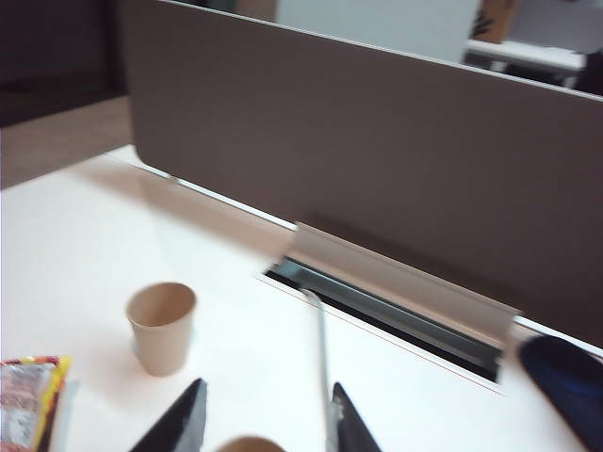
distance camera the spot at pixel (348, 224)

Roughly 0.722 m.

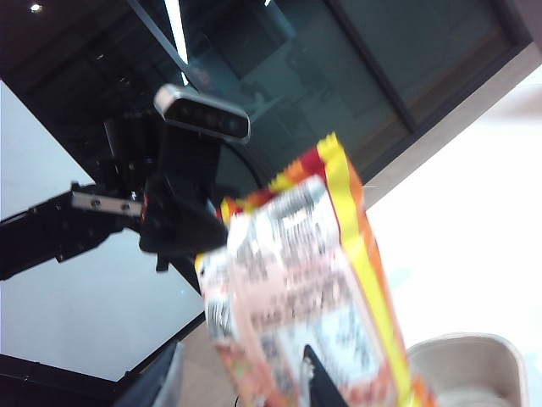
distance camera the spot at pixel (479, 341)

Roughly 0.312 m.

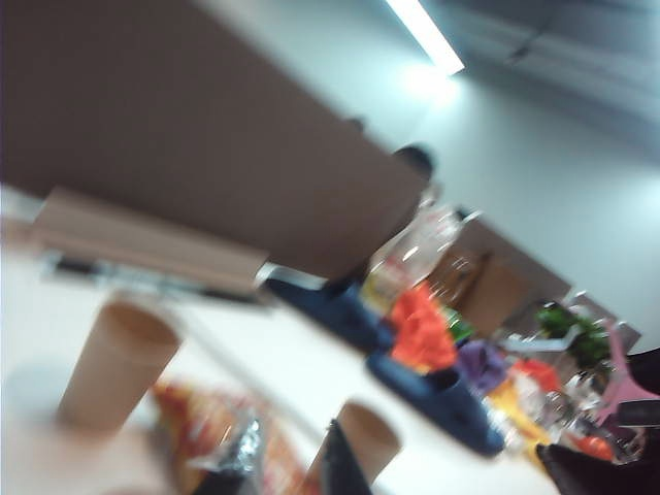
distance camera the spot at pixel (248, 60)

Roughly 0.666 m.

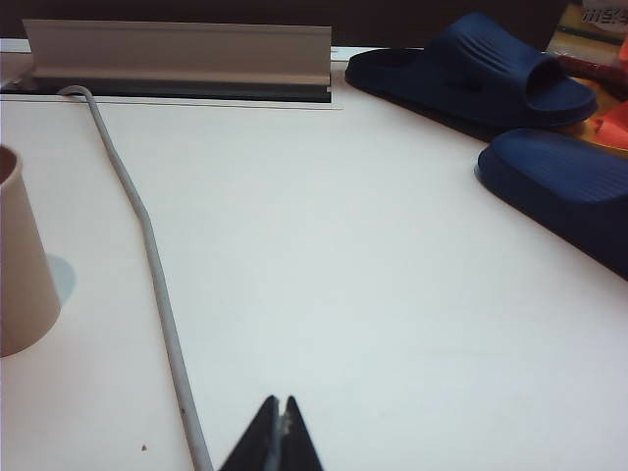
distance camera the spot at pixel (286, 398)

Roughly 0.216 m.

